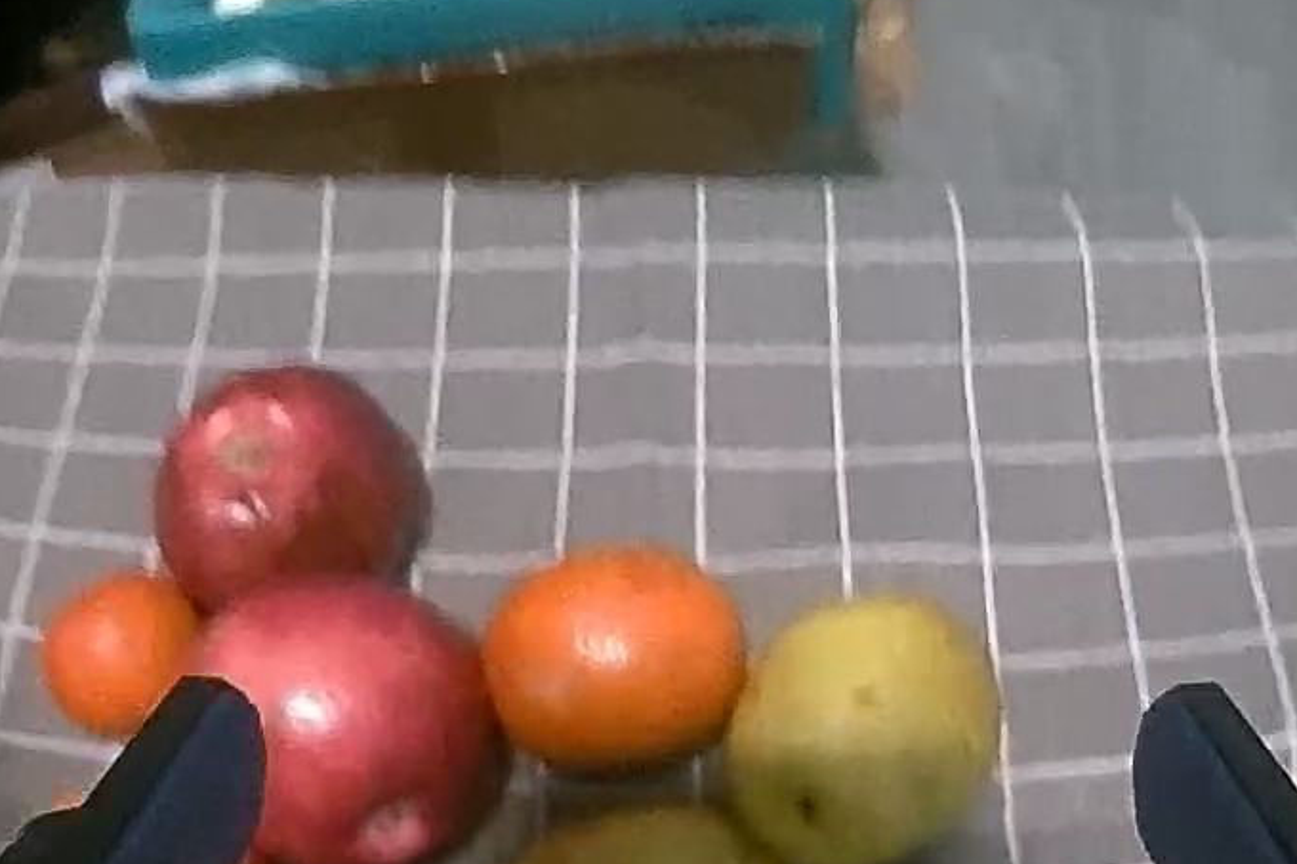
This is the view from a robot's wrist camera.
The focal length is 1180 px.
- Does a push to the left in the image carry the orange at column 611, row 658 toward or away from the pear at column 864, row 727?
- Away from.
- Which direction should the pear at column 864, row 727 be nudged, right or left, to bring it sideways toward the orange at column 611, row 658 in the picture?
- Left.
